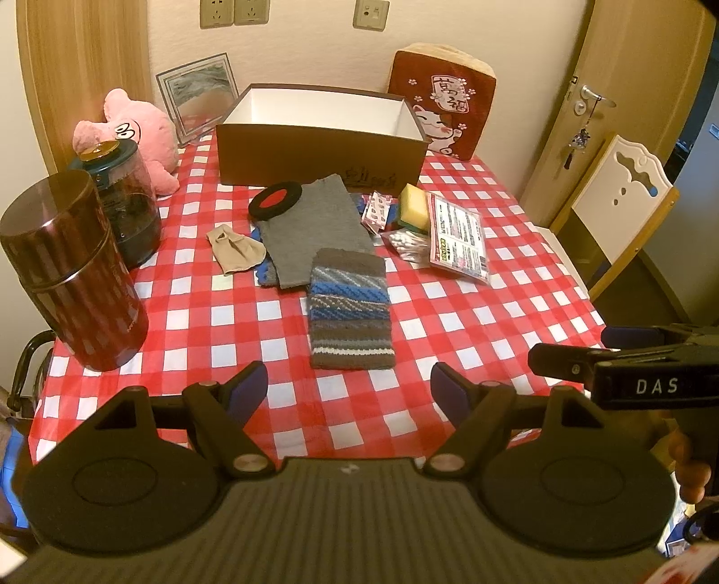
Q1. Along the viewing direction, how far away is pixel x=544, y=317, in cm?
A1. 43.9 cm

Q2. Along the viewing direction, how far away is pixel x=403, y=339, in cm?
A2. 39.0 cm

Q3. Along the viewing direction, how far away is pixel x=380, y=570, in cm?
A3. 3.6 cm

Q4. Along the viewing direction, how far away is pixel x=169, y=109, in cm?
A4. 55.7 cm

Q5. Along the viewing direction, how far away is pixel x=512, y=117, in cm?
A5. 96.7 cm

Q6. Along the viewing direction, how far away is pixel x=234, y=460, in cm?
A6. 6.1 cm

